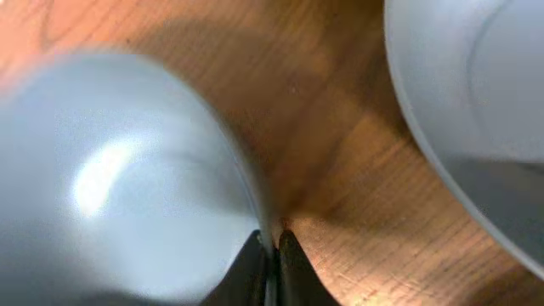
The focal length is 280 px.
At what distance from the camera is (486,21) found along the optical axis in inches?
4.87

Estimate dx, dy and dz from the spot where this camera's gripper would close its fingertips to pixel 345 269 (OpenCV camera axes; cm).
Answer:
(3.8, 2.4, 4.2)

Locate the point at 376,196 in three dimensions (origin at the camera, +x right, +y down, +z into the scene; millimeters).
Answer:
(53, 22, 135)

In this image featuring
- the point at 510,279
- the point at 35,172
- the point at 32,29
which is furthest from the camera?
the point at 32,29

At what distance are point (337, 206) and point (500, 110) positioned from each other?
0.276 feet

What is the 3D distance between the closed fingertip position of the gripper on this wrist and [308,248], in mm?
56

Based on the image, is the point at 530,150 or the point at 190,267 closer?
the point at 530,150

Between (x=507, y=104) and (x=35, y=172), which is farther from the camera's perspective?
(x=35, y=172)

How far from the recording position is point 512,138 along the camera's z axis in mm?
117

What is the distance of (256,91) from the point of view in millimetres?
163

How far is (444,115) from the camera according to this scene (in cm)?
11.8

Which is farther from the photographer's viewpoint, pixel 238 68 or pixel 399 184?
pixel 238 68

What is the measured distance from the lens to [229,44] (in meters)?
0.17

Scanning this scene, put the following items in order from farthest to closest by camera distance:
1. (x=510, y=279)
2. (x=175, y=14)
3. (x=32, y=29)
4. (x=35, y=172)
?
(x=32, y=29)
(x=175, y=14)
(x=35, y=172)
(x=510, y=279)

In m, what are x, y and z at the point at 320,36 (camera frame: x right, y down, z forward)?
(0.028, -0.063, 0.152)

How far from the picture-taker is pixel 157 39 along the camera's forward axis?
193 millimetres

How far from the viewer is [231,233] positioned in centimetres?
14.1

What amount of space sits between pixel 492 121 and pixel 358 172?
62 millimetres

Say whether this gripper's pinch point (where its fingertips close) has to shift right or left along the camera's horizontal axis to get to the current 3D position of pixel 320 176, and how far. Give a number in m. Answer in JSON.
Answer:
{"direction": "right", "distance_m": 0.027}

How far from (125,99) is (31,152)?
5.5 centimetres

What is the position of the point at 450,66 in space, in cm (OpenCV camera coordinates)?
(8.1, -3.8, 12.3)

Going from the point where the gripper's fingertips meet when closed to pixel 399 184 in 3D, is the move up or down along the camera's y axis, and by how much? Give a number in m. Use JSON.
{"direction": "up", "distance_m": 0.019}

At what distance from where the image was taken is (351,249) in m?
0.14

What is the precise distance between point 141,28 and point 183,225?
14.7cm

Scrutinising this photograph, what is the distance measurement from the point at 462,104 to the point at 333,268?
98mm

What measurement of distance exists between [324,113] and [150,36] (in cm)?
13.9

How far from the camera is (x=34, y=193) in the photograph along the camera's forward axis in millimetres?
141
